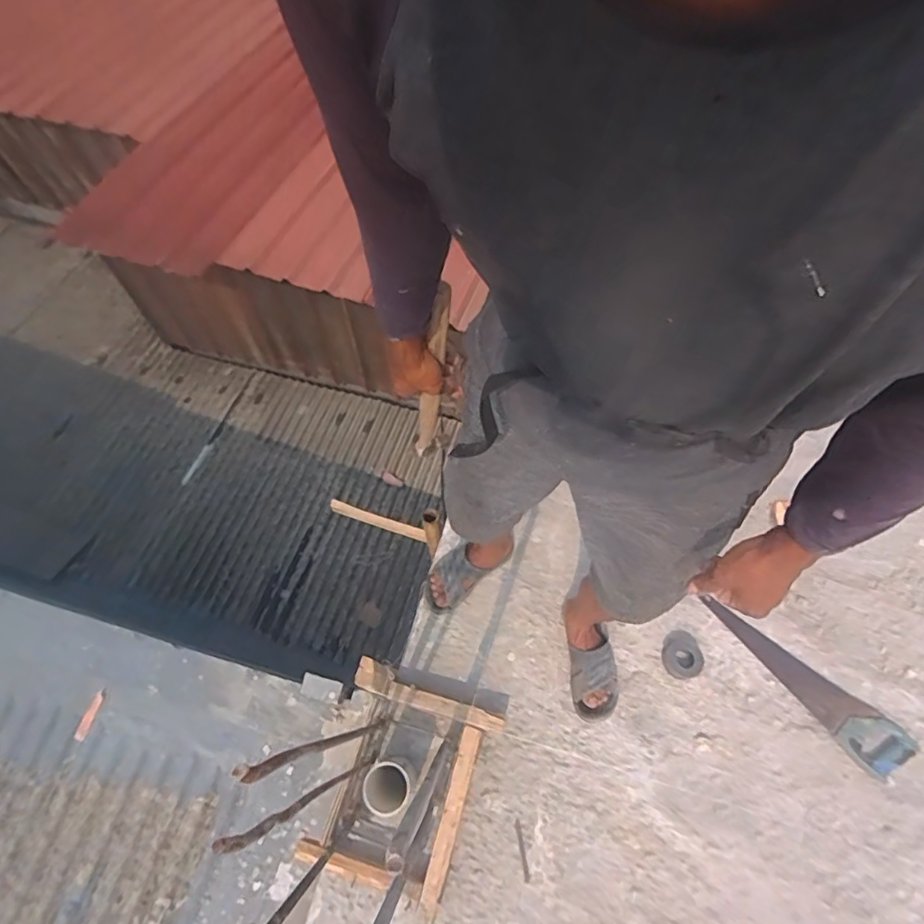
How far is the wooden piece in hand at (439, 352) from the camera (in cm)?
81.2
